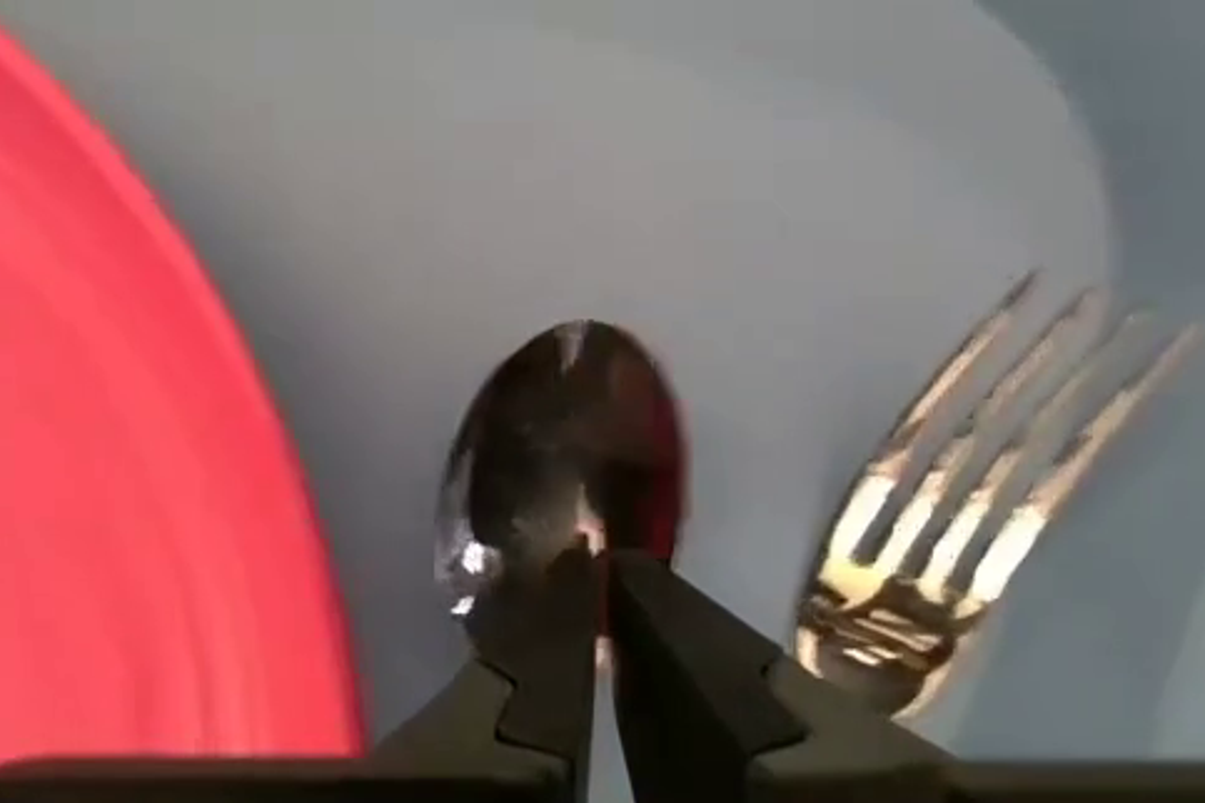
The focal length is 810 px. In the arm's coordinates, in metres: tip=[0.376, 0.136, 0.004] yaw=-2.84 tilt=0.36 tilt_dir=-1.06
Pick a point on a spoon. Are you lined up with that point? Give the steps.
Spoon: at (572, 462)
Going straight down, the gripper lands at: (610, 581)
Gap right in the picture ≈ -0.005 m
Gap up in the picture ≈ 0.017 m
Picture right, in the arm's axes = (cos(yaw), sin(yaw)) = (cos(-2.84), sin(-2.84)) = (-0.955, -0.297)
Picture up, in the arm's axes = (-sin(yaw), cos(yaw)) = (0.297, -0.955)
Move = gap right * picture right + gap up * picture up = -0.005 * (-0.955, -0.297) + 0.017 * (0.297, -0.955) = (0.010, -0.015) m
Target = tip + move = (0.376, 0.136) + (0.010, -0.015) = (0.386, 0.121) m
Distance to move = sqrt(0.010^2 + (-0.015)^2) = 0.018 m
Lined up (within 0.02 m)? 0.018 < 0.02, so yes
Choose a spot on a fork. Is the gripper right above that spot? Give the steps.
Fork: at (974, 500)
Going straight down, the gripper lands at: (610, 581)
Gap right in the picture ≈ 0.051 m
Gap up in the picture ≈ 0.011 m
Picture right, in the arm's axes = (cos(yaw), sin(yaw)) = (cos(-2.84), sin(-2.84)) = (-0.955, -0.297)
Picture up, in the arm's axes = (-sin(yaw), cos(yaw)) = (0.297, -0.955)
Move = gap right * picture right + gap up * picture up = 0.051 * (-0.955, -0.297) + 0.011 * (0.297, -0.955) = (-0.045, -0.026) m
Target = tip + move = (0.376, 0.136) + (-0.045, -0.026) = (0.331, 0.110) m
Distance to move = sqrt((-0.045)^2 + (-0.026)^2) = 0.052 m
Lined up (within 0.02 m)? 0.052 >= 0.02, so no
